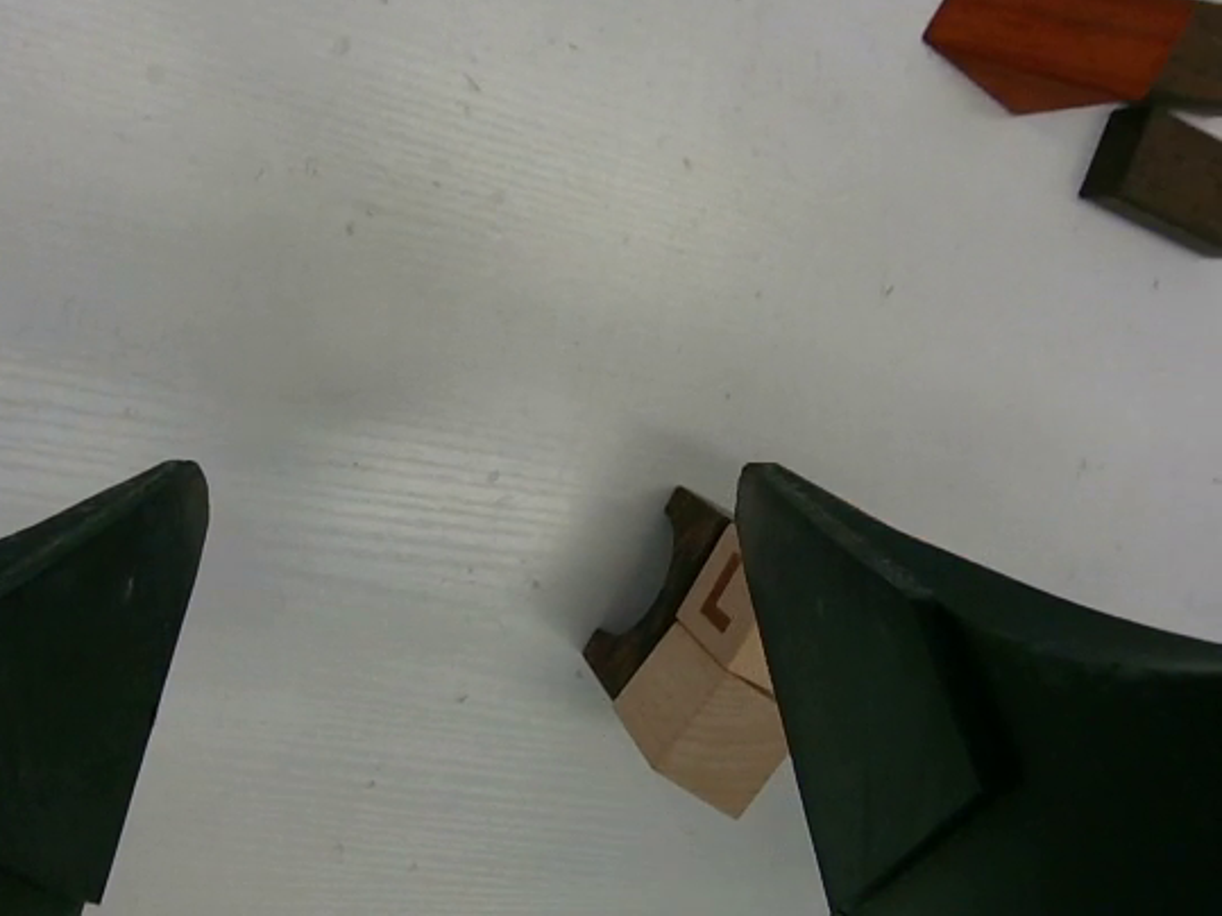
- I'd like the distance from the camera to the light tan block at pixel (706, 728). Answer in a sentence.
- The depth of the light tan block at pixel (706, 728) is 0.212 m.
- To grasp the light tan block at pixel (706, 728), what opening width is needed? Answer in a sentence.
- The light tan block at pixel (706, 728) is roughly 0.040 m across.
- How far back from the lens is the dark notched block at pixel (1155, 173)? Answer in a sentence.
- In this image, the depth of the dark notched block at pixel (1155, 173) is roughly 0.268 m.
